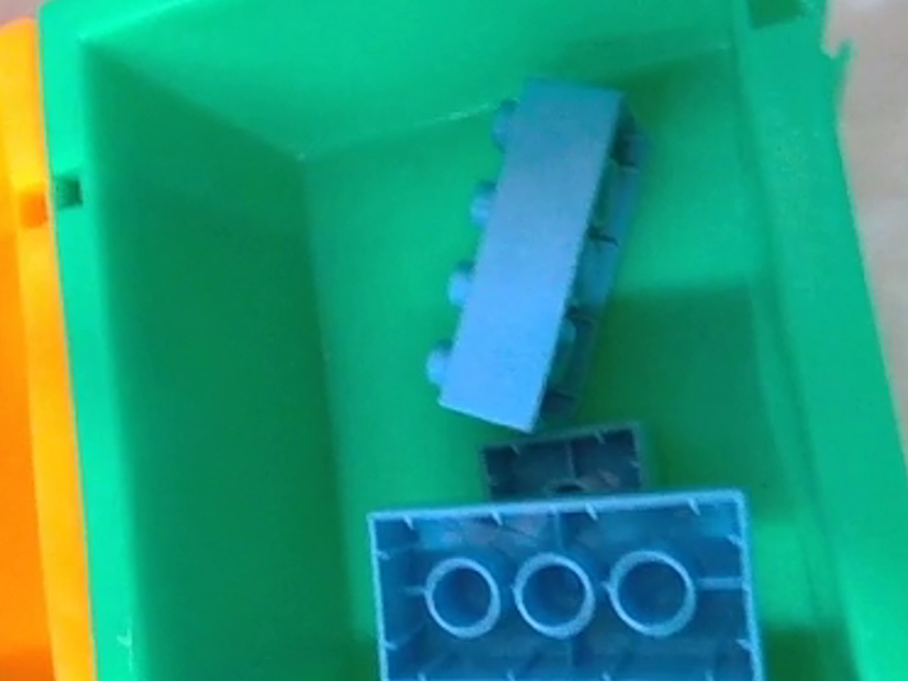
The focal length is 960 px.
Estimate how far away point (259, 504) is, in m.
0.193
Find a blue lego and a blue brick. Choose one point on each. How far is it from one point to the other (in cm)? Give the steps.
Blue lego: at (535, 289), depth ≈ 17.8 cm
Blue brick: at (601, 460), depth ≈ 18.8 cm
Gap in the image plane ≈ 3.5 cm
Depth gap = 18.8 − 17.8 = 1.0 cm
Total distance = √(gap in the image plane² + depth gap²) = √(3.5² + 1.0²) = 3.6 cm
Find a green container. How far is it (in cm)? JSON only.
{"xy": [274, 93], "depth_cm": 19.5}
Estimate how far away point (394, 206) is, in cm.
22.3
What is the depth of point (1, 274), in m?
0.271
